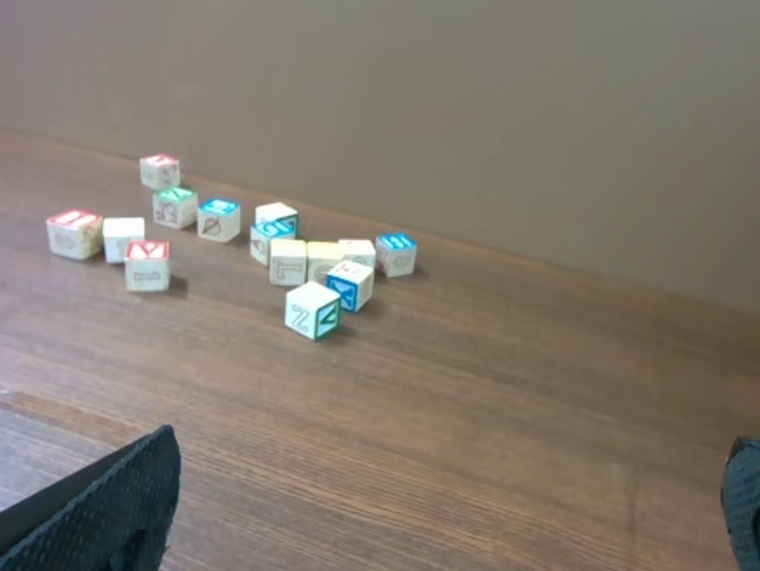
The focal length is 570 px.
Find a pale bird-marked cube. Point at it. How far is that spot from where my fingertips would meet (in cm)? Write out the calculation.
Where the fingertips would meet: pixel (450, 463), depth ≈ 9.5 cm
Pale bird-marked cube: pixel (77, 223), depth ≈ 47.0 cm
Forward = object depth - fingertip depth = 47.0 - 9.5 = 37.5 cm
Right of the fingertips ≈ -31.4 cm
Down from the fingertips ≈ -6.2 cm
Straight-line distance = √(forward² + right² + down²) = √(37.5² + (-31.4)² + (-6.2)²) = 49.3 cm
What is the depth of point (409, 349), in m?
0.443
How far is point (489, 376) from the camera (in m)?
0.431
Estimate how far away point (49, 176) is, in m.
0.612
